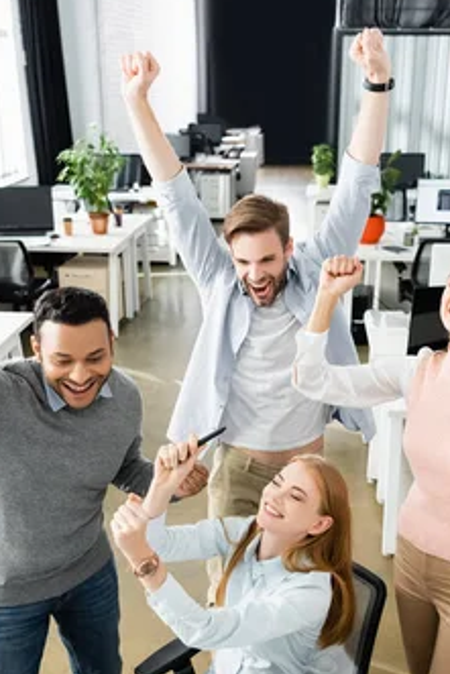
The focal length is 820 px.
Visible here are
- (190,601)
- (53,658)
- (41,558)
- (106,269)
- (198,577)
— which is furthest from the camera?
(106,269)

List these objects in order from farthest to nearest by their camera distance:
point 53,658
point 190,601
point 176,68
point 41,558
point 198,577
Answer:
point 176,68
point 198,577
point 53,658
point 41,558
point 190,601

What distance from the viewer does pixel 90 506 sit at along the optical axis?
6.64 ft

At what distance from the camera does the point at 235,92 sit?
664 inches

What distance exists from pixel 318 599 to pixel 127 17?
30.6 ft

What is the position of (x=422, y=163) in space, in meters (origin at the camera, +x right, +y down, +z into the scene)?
(1.92, -1.67, 8.02)

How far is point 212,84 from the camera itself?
1665cm

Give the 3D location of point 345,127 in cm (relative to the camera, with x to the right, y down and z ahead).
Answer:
(143, -248, 985)

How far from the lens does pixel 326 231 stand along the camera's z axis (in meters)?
2.39

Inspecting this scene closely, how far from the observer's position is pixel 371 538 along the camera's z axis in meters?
3.76

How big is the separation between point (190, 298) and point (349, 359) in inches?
215

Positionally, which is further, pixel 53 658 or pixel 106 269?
pixel 106 269

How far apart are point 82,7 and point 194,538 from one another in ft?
25.7

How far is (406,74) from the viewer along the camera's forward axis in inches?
376

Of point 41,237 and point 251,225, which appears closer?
point 251,225

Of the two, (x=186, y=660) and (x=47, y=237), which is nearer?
(x=186, y=660)

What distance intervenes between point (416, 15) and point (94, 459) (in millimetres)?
8594

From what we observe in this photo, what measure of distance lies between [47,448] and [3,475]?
116 millimetres

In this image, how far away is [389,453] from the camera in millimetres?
3612

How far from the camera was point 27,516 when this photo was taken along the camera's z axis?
1.91 meters

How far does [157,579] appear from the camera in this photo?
159 cm

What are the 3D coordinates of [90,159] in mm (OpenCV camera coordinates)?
(-1013, -1331, 6317)

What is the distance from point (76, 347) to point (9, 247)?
14.4ft
